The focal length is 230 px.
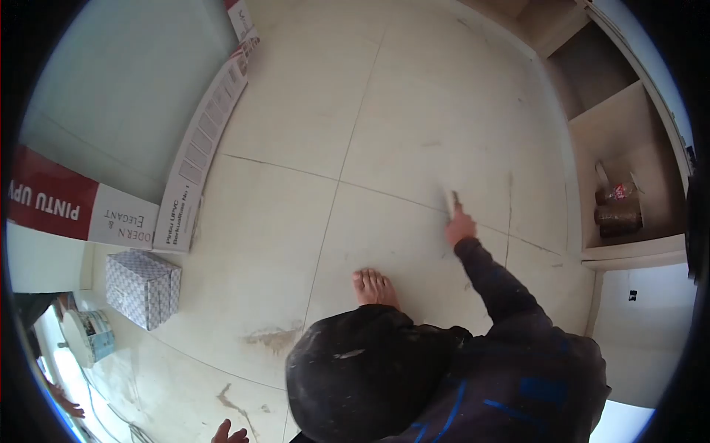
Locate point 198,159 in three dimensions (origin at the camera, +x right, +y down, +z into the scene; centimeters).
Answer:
(-39.6, -16.9, 45.0)

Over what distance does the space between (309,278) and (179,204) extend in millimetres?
375

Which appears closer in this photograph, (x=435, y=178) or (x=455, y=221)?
(x=455, y=221)

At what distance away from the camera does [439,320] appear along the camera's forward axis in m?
0.566

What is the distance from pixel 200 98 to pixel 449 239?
70.4 centimetres

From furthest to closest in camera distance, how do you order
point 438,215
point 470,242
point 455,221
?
point 438,215 > point 455,221 > point 470,242

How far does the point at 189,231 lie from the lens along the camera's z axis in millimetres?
470

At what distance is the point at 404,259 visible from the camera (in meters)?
0.587

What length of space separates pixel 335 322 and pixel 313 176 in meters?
0.461

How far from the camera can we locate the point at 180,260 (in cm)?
48.3

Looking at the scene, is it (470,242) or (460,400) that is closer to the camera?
(460,400)

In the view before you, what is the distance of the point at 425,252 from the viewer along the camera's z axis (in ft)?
1.975

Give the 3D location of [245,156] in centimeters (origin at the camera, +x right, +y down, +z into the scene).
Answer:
(-31.0, -19.9, 56.3)

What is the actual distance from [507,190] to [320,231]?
664 mm

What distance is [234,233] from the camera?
1.737 ft

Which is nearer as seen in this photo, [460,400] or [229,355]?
[460,400]

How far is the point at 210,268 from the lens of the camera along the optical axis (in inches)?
20.09

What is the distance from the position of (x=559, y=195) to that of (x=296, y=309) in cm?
121.0

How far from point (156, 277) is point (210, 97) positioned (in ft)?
1.502

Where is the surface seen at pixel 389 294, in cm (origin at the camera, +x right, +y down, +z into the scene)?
(8.1, 16.5, 53.8)

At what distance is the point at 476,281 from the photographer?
0.430 metres

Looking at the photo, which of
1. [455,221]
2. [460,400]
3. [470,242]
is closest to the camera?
[460,400]

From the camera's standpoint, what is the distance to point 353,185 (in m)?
0.596
